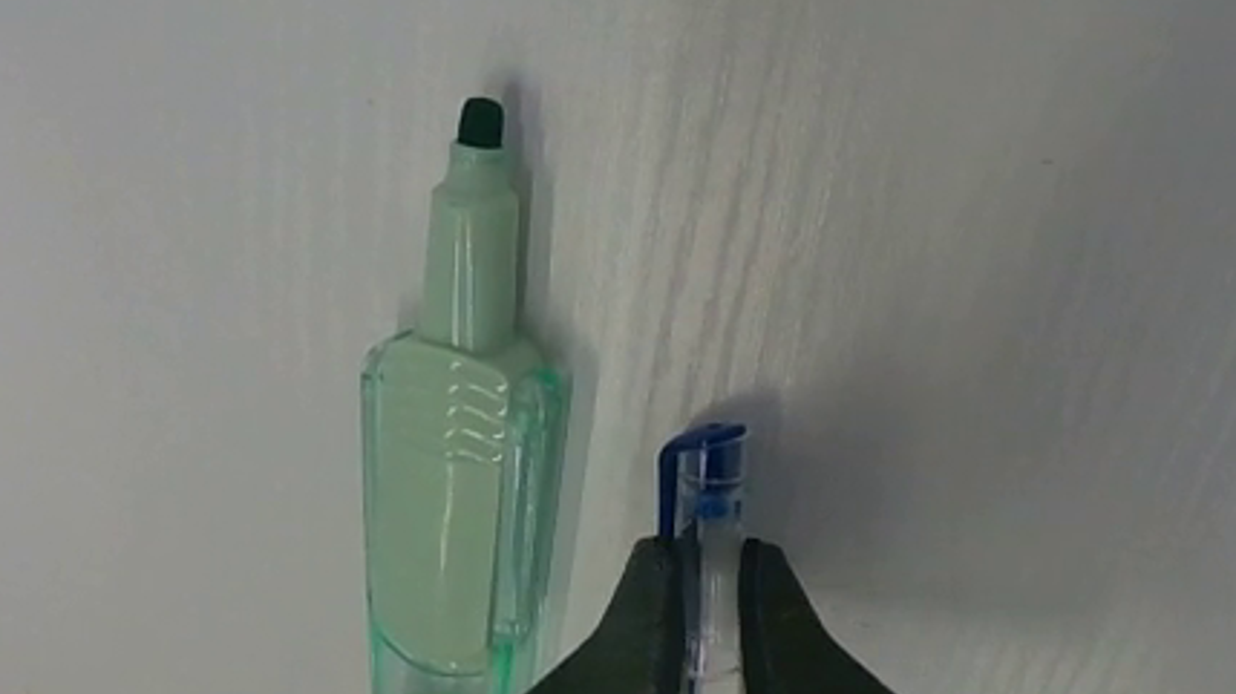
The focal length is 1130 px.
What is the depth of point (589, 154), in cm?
13.9
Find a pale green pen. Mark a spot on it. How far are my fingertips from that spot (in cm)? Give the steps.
Where the fingertips would meet: at (715, 568), depth ≈ 14.9 cm
Pale green pen: at (465, 401), depth ≈ 14.5 cm
Forward = object depth - fingertip depth = 14.5 - 14.9 = -0.4 cm
Right of the fingertips ≈ -3.2 cm
Down from the fingertips ≈ -2.2 cm
Straight-line distance = sqrt(forward^2 + right^2 + down^2) = sqrt((-0.4)^2 + (-3.2)^2 + (-2.2)^2) = 3.9 cm
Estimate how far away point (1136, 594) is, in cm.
13.8
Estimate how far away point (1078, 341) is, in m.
0.129
